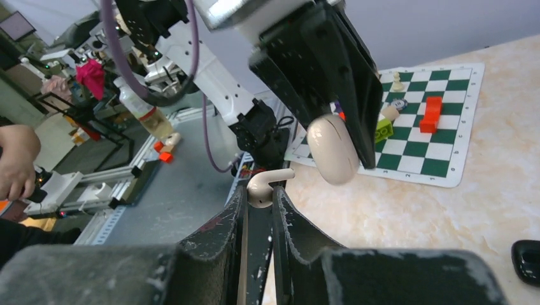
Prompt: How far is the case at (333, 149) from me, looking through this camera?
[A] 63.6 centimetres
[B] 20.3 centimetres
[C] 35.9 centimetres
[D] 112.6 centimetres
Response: B

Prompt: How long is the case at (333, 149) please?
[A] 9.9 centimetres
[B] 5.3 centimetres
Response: B

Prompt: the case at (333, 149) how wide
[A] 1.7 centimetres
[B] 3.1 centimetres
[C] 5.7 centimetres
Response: B

